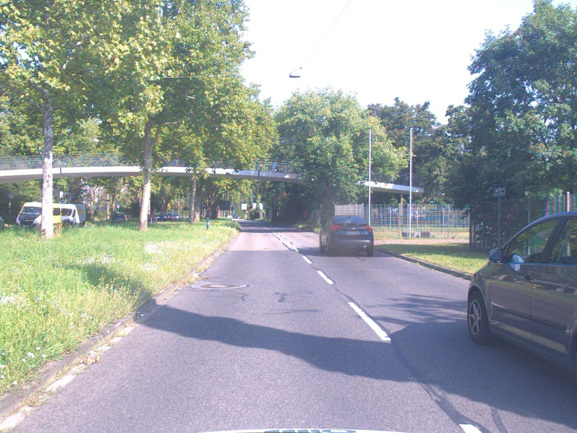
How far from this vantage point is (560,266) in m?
5.48

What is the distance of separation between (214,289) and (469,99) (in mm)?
12962

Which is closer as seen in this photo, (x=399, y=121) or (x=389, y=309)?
(x=389, y=309)

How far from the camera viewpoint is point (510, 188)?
2175 centimetres

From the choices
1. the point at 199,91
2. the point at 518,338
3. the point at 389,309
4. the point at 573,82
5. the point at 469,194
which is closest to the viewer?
the point at 518,338

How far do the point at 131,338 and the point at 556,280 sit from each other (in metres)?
4.79

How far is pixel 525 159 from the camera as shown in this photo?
20.7 m

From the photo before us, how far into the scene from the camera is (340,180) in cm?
5038

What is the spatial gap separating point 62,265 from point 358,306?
5117mm

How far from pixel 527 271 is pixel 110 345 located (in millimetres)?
4637

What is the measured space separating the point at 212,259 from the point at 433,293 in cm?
981

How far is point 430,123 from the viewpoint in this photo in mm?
63213

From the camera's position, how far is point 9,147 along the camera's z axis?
66505 millimetres

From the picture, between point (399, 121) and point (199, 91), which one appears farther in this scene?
point (399, 121)

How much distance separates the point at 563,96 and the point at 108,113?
1812cm

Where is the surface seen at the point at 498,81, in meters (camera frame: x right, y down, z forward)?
(6.94, -4.27, 19.33)

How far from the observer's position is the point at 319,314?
8964 mm

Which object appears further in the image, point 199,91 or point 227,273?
point 199,91

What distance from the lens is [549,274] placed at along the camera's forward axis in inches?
218

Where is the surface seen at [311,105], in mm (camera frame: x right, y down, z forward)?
(2122, -9624, 53096)

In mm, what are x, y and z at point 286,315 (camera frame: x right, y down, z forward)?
(-29, 1432, 8890)

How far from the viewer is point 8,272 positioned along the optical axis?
8.54m

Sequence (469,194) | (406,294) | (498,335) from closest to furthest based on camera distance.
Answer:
(498,335), (406,294), (469,194)
